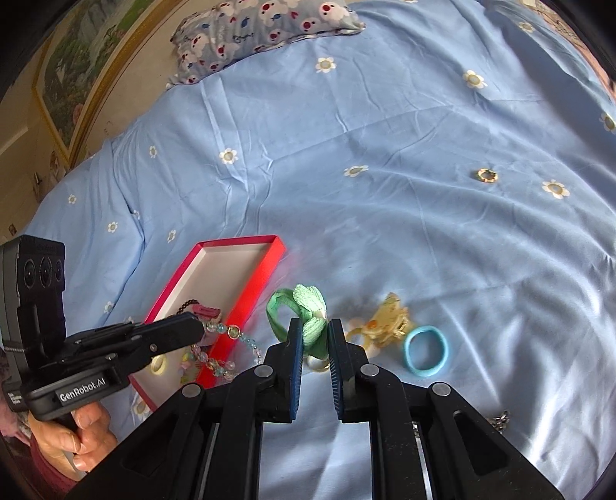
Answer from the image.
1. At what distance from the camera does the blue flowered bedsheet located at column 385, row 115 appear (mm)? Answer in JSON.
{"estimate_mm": 388}
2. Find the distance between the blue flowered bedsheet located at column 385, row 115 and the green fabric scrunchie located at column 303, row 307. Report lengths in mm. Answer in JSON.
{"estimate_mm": 438}
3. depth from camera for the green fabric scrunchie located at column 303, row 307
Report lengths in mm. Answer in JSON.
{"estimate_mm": 130}
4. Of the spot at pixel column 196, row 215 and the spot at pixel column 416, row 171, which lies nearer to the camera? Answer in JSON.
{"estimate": "spot at pixel column 416, row 171"}
